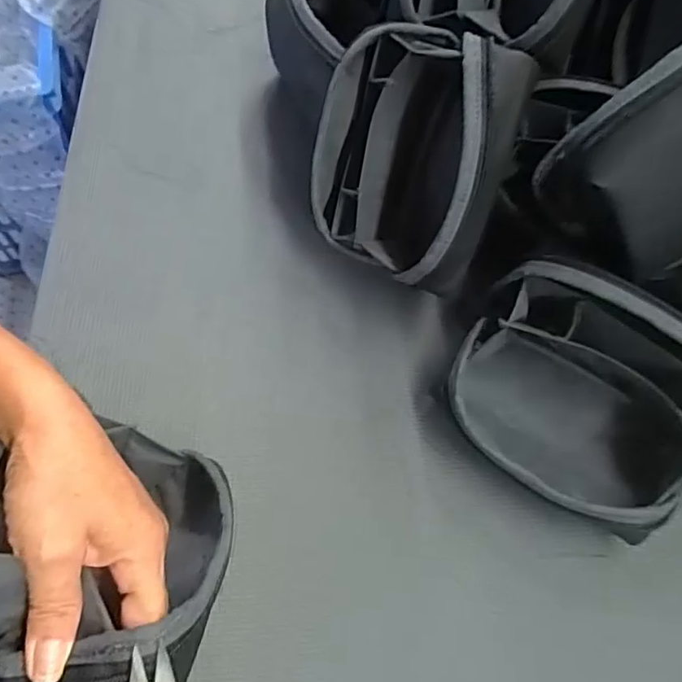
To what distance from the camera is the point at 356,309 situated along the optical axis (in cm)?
47.9

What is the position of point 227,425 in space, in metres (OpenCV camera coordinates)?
(-0.101, 0.074, 0.516)

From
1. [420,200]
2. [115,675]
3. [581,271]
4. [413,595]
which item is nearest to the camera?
[115,675]

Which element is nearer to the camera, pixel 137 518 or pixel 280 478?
pixel 137 518

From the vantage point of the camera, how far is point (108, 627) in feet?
0.77

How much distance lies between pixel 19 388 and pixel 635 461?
15.31 inches

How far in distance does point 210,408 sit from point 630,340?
33.0cm

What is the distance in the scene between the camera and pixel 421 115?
43.7 cm

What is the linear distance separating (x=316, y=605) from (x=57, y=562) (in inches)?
13.26

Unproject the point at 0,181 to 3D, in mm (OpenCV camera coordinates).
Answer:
(-669, -312, 1092)

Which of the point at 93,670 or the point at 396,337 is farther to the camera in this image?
the point at 396,337

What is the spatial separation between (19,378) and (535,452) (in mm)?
327

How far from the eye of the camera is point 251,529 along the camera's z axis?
523mm

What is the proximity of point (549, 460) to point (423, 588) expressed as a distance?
0.18 metres

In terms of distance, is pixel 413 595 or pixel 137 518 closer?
pixel 137 518

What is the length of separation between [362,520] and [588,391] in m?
0.22

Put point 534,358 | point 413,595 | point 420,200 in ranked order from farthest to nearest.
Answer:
point 413,595, point 420,200, point 534,358

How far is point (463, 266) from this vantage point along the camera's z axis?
39.2 centimetres

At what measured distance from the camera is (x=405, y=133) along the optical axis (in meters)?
0.45

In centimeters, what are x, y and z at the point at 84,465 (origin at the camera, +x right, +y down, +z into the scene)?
(-10.7, 5.2, 24.0)

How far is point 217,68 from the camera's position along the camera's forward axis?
2.023ft

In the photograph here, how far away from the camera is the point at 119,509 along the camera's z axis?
24.1 centimetres

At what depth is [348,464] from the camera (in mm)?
515
